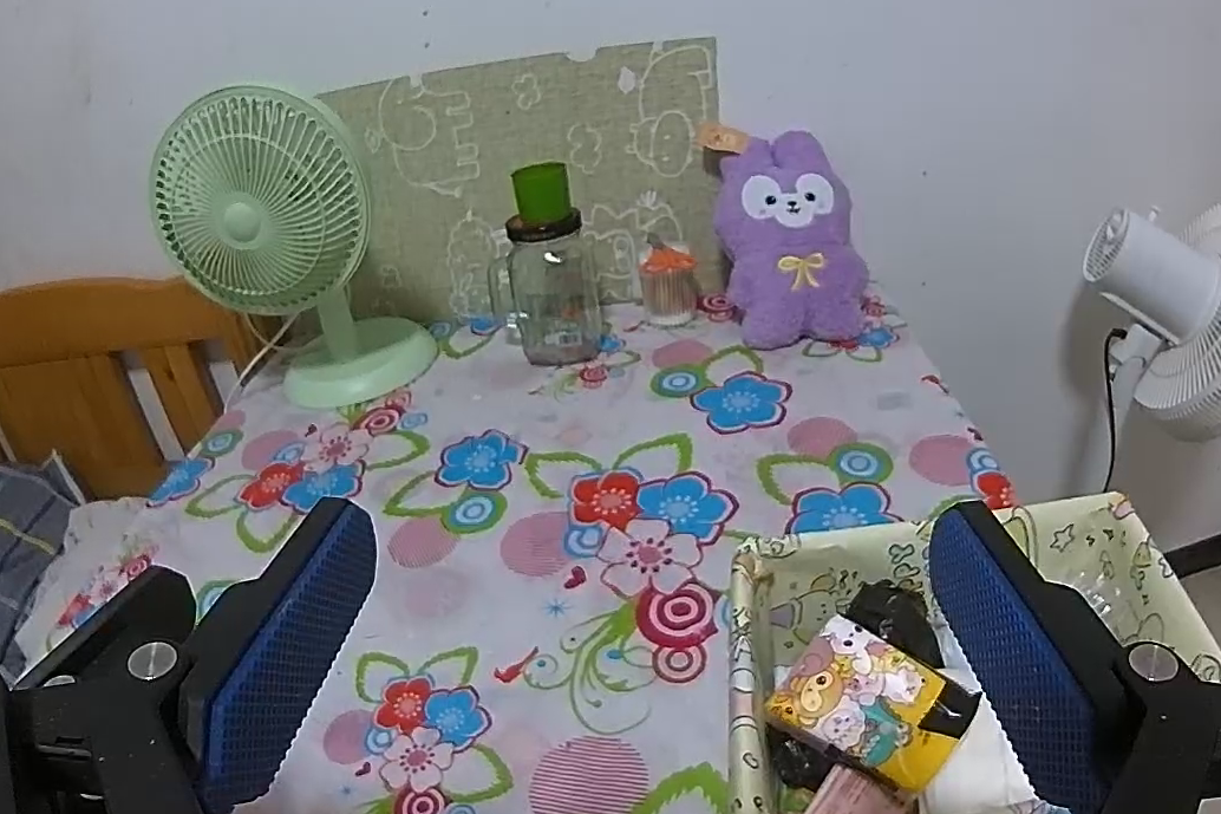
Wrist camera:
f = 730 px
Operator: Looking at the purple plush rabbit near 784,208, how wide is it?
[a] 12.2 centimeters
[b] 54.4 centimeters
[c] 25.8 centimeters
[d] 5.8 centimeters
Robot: a
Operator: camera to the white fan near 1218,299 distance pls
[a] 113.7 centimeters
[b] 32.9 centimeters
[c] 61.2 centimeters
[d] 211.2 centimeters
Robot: c
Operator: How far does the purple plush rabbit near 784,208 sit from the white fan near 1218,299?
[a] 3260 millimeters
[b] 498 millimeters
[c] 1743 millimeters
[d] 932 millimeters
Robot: b
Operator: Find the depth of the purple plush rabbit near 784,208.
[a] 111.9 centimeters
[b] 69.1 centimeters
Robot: b
